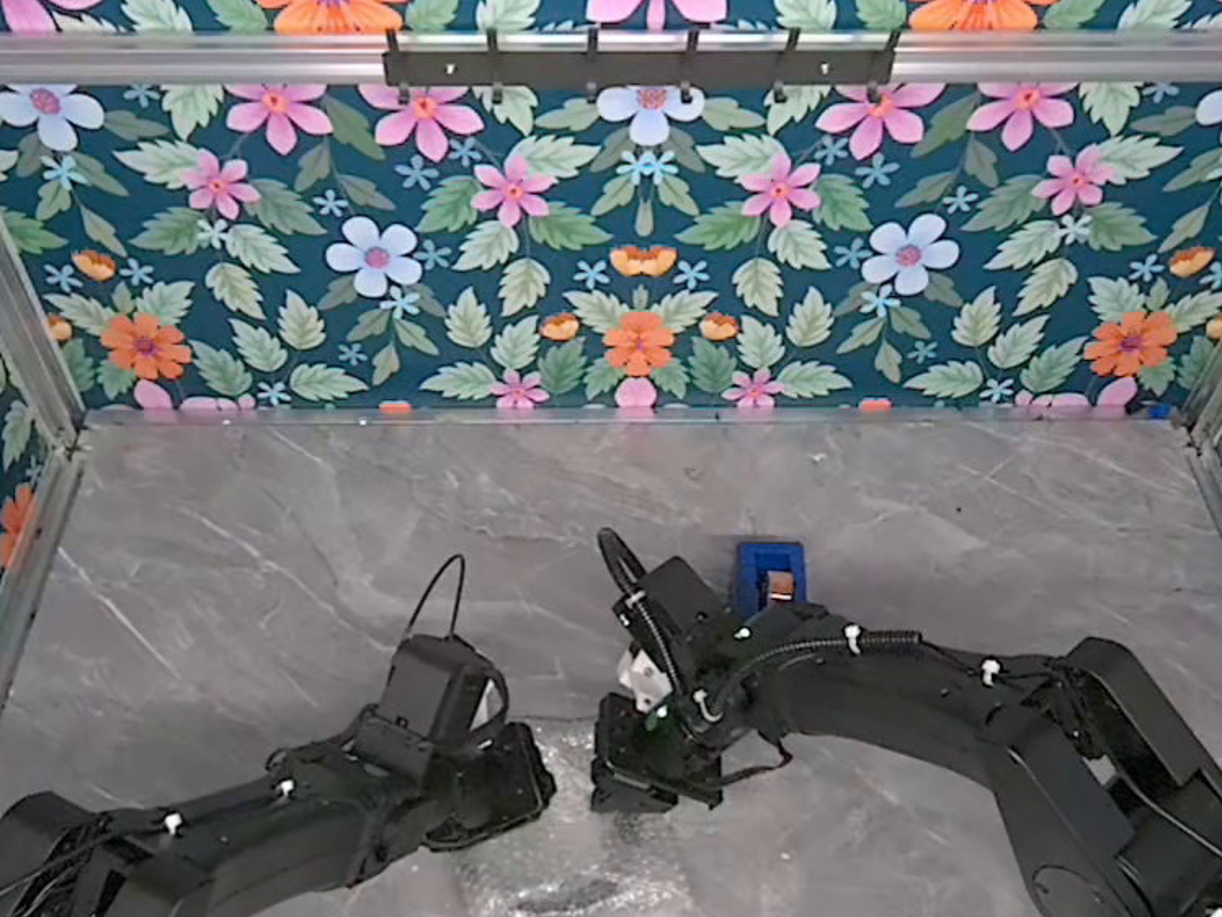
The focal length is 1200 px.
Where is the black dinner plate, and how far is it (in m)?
(580, 894), 0.886 m
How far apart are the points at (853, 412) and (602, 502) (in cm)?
30.1
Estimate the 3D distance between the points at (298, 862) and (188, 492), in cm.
65.3
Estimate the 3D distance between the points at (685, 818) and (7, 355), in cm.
78.8
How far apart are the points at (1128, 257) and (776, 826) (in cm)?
63.4
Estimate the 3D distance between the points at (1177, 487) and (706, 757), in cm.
63.4
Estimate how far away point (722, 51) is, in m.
0.95
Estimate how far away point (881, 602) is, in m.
1.09
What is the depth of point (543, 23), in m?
0.95
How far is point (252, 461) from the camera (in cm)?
120.4
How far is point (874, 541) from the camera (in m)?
1.13
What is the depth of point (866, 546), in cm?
112.4
